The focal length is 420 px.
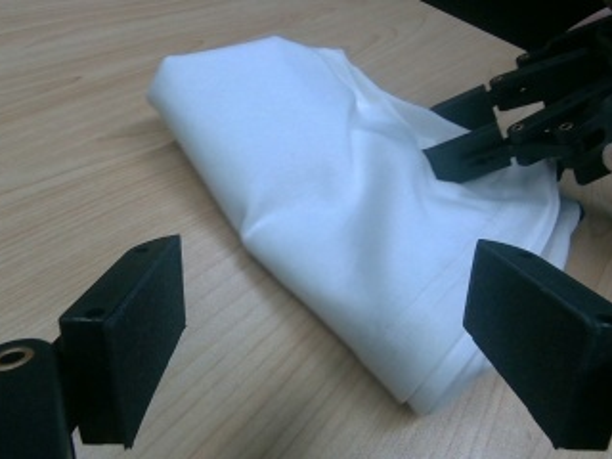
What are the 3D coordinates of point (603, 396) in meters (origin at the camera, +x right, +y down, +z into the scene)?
(0.044, 0.025, 0.063)

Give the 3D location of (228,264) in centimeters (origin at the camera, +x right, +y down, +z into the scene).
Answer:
(-3.3, 1.5, 17.5)

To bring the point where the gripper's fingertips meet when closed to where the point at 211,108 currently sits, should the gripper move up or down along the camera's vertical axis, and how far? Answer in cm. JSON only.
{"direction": "up", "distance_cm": 5.9}

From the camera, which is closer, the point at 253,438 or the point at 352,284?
the point at 253,438

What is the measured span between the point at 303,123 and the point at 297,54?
0.05 meters

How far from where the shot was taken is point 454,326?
152mm

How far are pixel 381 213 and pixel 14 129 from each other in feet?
0.61

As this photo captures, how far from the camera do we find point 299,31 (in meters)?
0.35

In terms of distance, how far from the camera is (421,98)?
1.036 ft

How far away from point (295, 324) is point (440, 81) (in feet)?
0.87

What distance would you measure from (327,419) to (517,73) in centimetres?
21.9

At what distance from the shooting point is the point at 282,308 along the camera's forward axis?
0.17m

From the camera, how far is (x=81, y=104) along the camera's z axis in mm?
227

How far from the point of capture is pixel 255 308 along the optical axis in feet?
0.54

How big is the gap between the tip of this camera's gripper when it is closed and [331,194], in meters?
0.06

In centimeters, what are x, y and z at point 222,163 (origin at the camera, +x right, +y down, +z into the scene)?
(-3.5, -2.7, 17.0)

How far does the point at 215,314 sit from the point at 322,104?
4.24 inches

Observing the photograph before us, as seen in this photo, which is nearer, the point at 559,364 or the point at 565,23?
the point at 559,364

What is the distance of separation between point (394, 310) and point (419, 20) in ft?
1.25

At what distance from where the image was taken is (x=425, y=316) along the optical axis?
0.15m

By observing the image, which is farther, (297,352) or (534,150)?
(534,150)

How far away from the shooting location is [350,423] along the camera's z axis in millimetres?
143

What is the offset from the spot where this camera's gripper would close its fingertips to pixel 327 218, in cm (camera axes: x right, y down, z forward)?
(0.5, -1.2, 4.9)

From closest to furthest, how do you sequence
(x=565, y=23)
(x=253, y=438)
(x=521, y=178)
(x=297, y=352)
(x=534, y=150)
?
(x=253, y=438)
(x=297, y=352)
(x=534, y=150)
(x=521, y=178)
(x=565, y=23)

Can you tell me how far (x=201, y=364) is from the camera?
144 mm

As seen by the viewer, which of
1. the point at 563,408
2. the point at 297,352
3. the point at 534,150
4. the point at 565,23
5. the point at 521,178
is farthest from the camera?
the point at 565,23

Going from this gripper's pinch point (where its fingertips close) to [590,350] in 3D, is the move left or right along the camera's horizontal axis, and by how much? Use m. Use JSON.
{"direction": "right", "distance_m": 0.036}
